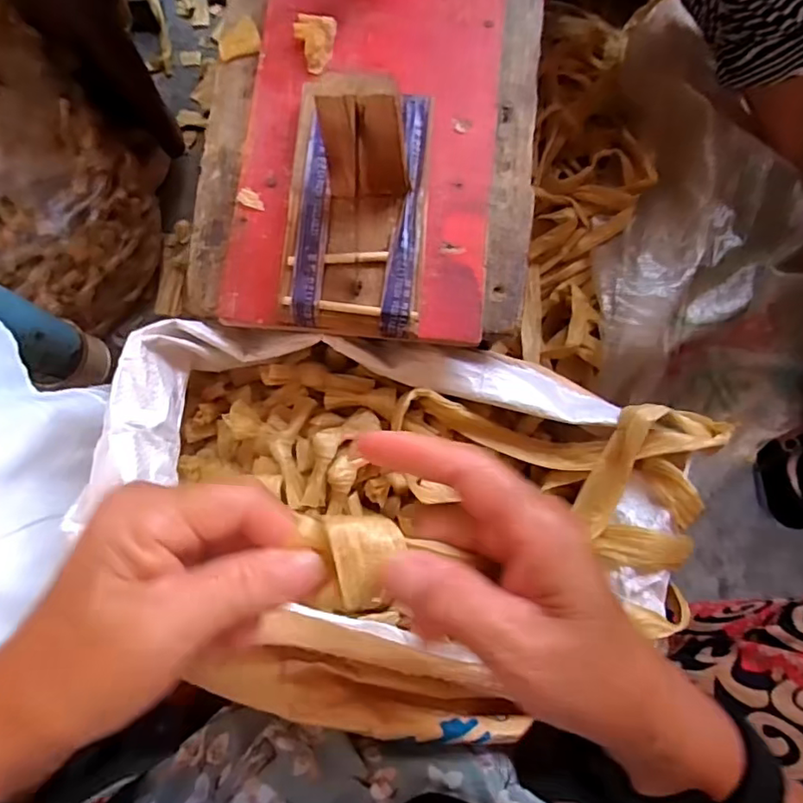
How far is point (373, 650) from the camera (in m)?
0.29
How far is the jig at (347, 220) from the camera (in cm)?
33.4
